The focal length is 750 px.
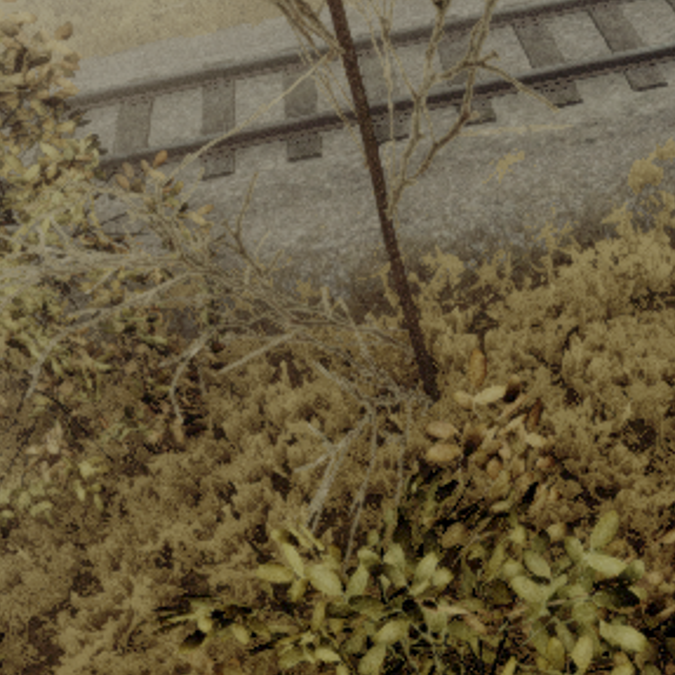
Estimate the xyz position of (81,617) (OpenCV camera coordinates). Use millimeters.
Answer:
(-1989, 2273, 6406)

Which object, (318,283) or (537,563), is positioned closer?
(537,563)

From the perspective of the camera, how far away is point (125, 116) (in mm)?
10569

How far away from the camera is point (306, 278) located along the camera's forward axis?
836 centimetres

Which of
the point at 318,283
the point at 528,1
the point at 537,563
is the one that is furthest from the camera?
the point at 528,1

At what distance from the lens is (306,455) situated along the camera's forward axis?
274 inches

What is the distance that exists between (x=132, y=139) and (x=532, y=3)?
5.38 meters

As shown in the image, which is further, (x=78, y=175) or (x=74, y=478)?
(x=74, y=478)

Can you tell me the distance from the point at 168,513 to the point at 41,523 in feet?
4.11

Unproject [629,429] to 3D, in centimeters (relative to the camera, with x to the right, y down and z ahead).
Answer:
(268, 85, 651)

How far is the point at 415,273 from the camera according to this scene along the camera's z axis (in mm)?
7909

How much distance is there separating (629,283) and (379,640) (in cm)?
551

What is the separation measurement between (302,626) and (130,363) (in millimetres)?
3414

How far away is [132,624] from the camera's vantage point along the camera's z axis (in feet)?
20.3

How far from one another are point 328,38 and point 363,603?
3253 mm

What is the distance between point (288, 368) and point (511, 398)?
5.20m

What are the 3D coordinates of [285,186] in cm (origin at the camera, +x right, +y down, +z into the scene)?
(-50, -167, 905)

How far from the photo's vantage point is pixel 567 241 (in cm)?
792

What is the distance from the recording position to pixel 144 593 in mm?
6400

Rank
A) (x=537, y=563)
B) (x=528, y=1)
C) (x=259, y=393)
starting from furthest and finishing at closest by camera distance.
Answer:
(x=528, y=1)
(x=259, y=393)
(x=537, y=563)

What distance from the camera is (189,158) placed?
12.5 feet

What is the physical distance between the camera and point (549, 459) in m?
3.47

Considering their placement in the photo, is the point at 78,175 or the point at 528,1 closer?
the point at 78,175
